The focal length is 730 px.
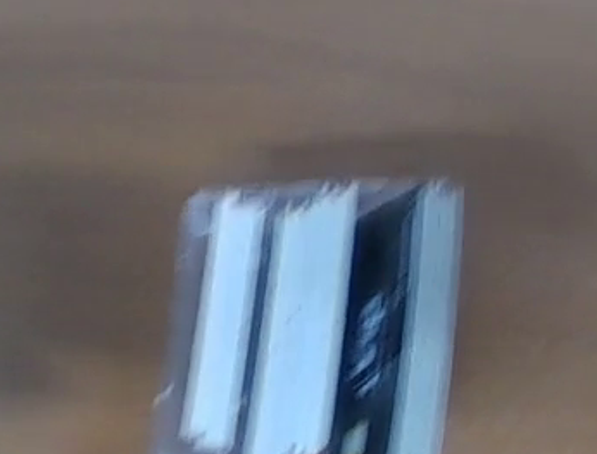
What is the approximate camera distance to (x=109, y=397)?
31.5cm

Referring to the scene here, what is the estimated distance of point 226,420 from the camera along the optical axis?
9.20 inches

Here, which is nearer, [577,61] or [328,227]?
[328,227]

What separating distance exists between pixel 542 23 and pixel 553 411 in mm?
171

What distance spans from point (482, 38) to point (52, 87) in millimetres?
226

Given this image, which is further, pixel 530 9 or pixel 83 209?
pixel 83 209

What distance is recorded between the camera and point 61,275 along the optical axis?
341mm

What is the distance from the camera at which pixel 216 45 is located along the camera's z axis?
0.356m

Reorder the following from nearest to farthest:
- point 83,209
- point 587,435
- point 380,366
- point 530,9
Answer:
point 380,366
point 587,435
point 530,9
point 83,209

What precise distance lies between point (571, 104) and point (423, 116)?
68 millimetres

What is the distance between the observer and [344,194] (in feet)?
0.783

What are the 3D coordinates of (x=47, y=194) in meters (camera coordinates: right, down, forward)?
(-0.126, -0.019, 0.358)

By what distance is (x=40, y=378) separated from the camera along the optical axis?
0.328 m

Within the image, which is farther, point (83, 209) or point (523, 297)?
point (83, 209)

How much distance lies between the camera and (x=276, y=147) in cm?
32.8

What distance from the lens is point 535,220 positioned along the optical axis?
0.287 meters

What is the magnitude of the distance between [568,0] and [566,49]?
0.092 ft

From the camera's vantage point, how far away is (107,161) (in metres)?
0.353

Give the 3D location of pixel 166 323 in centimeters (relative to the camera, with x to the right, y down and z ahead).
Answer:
(-5.8, 4.3, 31.8)

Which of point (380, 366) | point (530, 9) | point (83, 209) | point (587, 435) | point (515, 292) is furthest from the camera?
point (83, 209)

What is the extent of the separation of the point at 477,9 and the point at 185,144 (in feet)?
0.508

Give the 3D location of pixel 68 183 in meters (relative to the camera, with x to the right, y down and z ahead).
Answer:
(-0.114, -0.024, 0.356)

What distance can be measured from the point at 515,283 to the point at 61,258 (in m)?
0.212
